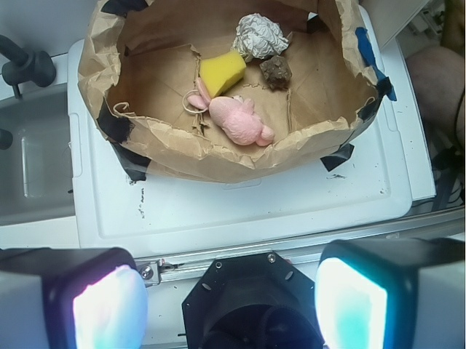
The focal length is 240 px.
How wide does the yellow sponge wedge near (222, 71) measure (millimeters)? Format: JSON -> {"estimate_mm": 54}
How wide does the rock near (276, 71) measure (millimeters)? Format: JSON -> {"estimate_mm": 30}
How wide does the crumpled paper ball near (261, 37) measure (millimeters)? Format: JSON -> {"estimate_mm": 55}
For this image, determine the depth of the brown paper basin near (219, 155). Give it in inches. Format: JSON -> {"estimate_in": 6.3}
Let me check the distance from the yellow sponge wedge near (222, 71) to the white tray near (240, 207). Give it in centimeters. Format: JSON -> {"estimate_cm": 15.7}
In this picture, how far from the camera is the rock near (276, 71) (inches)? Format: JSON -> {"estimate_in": 10.5}
